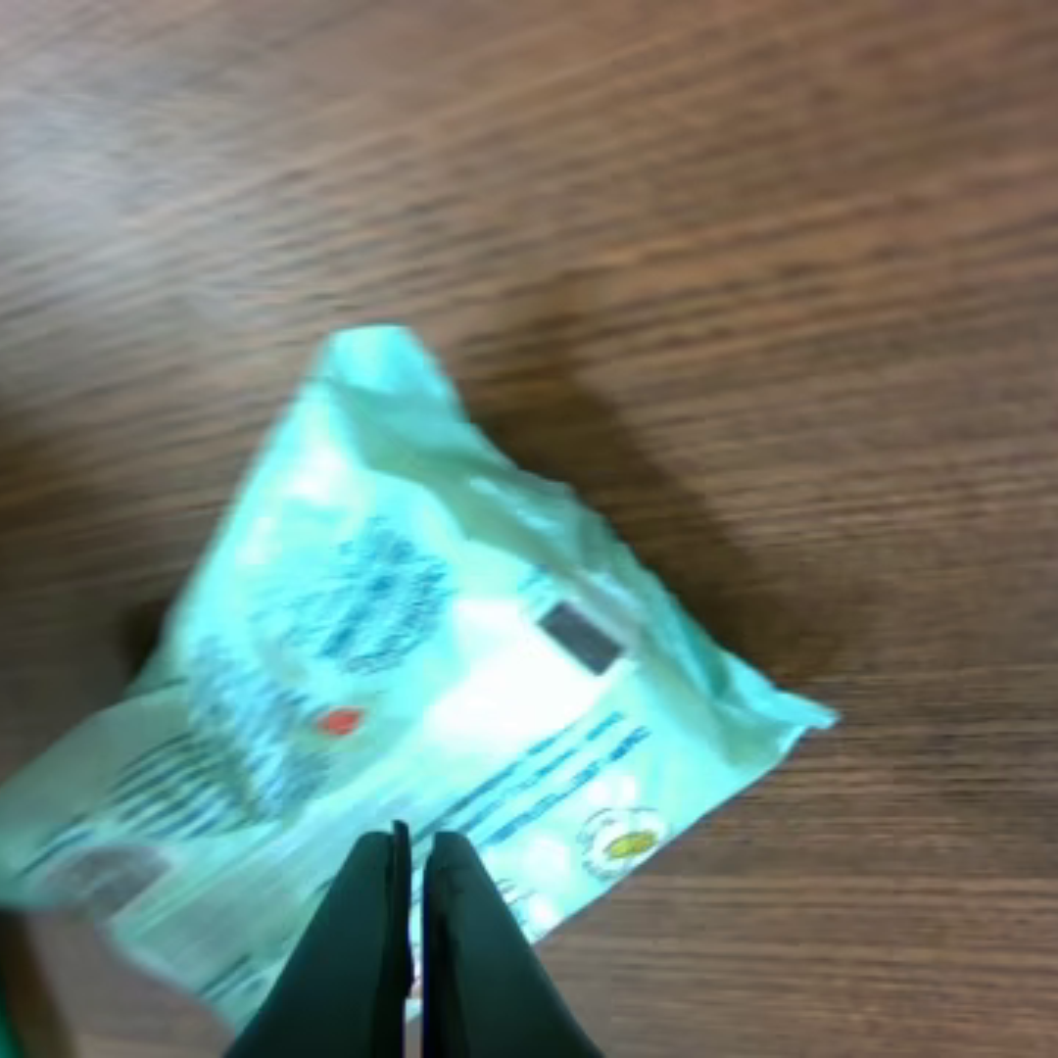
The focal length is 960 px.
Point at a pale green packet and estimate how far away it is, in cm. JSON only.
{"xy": [433, 665], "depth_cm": 12.1}
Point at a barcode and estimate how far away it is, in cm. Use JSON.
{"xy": [571, 627], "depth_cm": 11.4}
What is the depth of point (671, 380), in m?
0.126
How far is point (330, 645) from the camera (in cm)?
12.5
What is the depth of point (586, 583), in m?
0.115
